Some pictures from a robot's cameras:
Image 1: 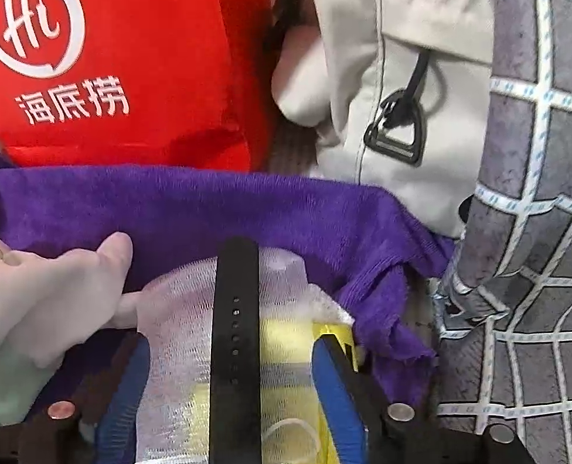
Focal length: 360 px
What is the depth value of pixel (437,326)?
7.2 in

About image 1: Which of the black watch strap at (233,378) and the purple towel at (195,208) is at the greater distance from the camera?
The purple towel

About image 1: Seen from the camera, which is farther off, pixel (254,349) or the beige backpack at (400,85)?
The beige backpack at (400,85)

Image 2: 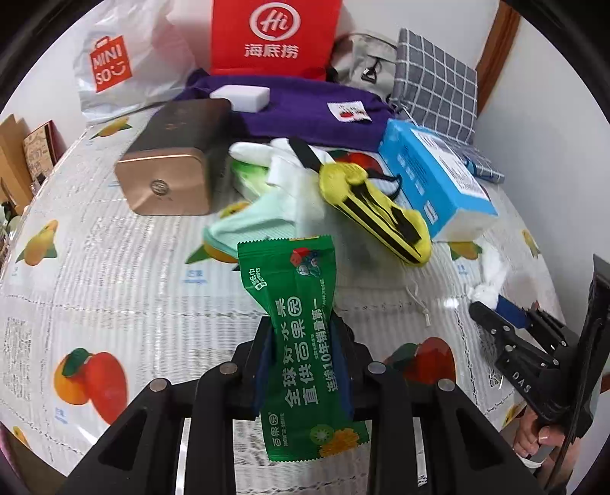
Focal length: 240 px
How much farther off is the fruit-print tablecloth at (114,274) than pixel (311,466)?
1.5 in

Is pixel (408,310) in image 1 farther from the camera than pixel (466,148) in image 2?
No

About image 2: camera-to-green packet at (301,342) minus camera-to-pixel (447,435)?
2.6 in

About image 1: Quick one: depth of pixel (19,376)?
6.0 in

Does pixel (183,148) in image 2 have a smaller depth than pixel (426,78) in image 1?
Yes

